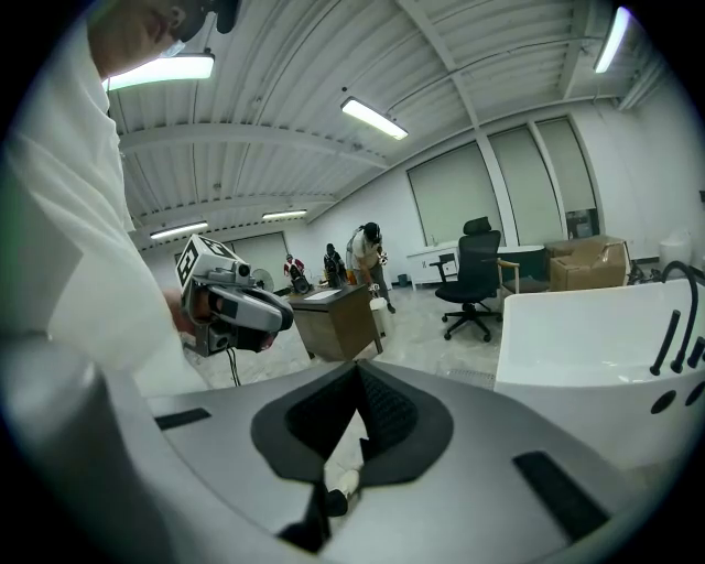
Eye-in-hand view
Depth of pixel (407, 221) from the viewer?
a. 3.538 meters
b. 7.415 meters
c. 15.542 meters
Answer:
a
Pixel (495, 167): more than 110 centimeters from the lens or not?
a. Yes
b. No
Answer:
a
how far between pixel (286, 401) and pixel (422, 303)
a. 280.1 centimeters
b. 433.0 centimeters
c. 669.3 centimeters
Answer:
a
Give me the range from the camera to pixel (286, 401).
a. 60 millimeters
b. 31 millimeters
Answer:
a
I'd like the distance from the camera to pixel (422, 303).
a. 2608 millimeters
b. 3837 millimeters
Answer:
a
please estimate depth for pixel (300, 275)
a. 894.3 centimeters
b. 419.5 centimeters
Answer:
b
